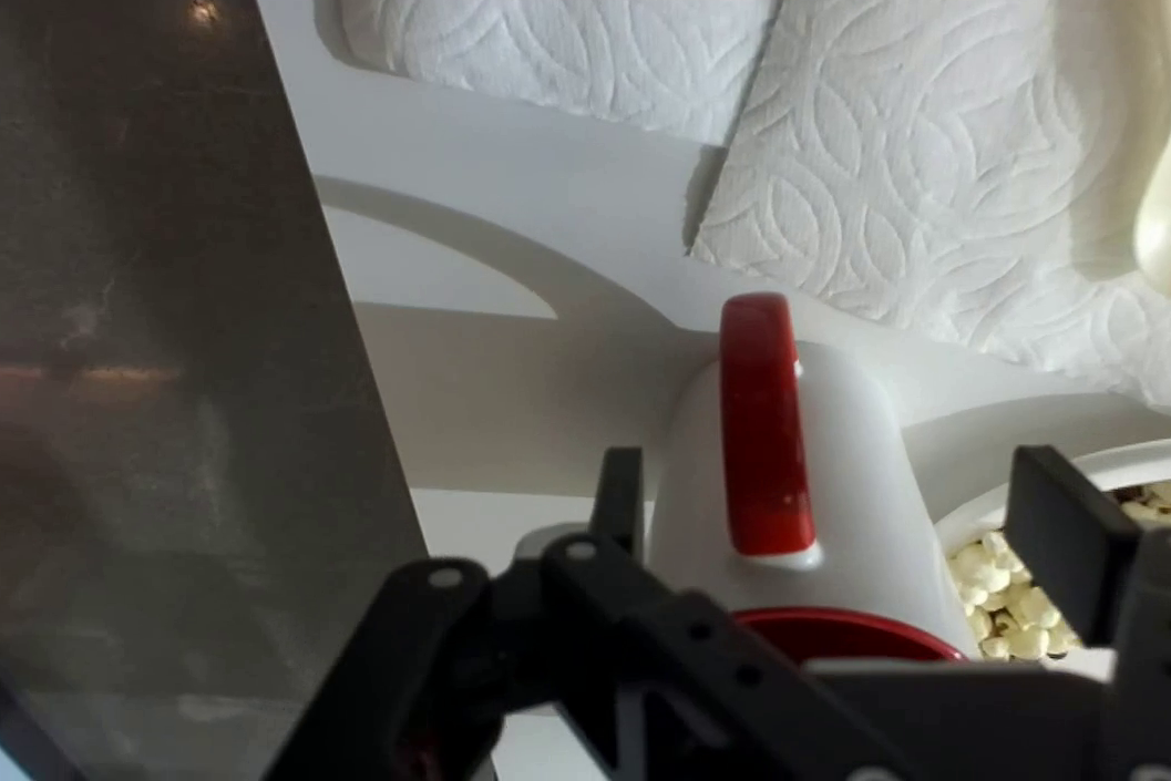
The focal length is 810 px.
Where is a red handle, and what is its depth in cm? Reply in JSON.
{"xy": [766, 469], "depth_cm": 15.5}
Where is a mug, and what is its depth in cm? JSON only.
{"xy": [790, 522], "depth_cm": 15.6}
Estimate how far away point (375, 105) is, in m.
0.213
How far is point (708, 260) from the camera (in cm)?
23.2
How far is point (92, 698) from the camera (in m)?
1.777
